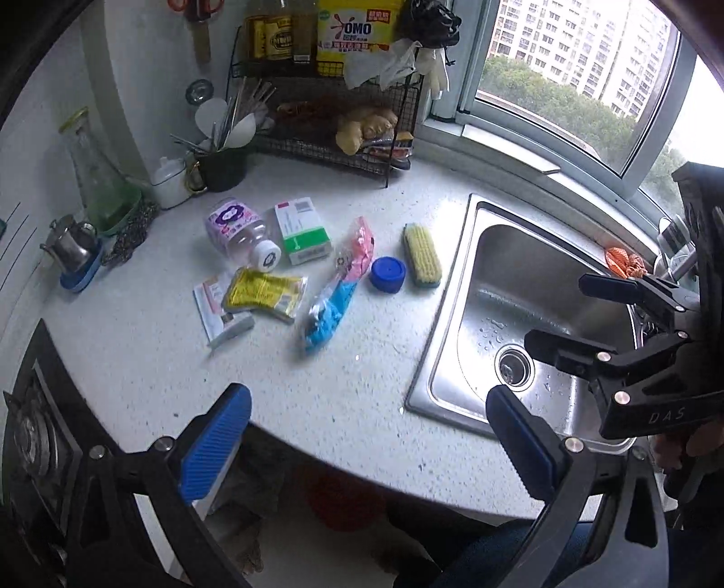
Q: Distance from camera: which is greater, the blue cap seen at column 386, row 274 or the speckled white counter seen at column 317, row 384?
A: the blue cap
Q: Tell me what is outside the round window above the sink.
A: The window isn't round; it has straight-edged panes, with trees and tall buildings outside.
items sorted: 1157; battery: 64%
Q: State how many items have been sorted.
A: 1157 items
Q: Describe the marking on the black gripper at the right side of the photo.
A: The letters DAS are marked on it in a light colour.
Q: What's the distance between the pink-and-blue wrapper seen at column 337, row 285 and the speckled white counter seen at column 317, row 384 in centimeters?
A: approximately 10.9 cm
Q: Let's figure out how wide the blue cap seen at column 386, row 274 is. Answer in centimeters.
A: approximately 4.3 cm
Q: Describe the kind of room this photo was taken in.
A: It is a kitchen with a sink, a stove and a window.
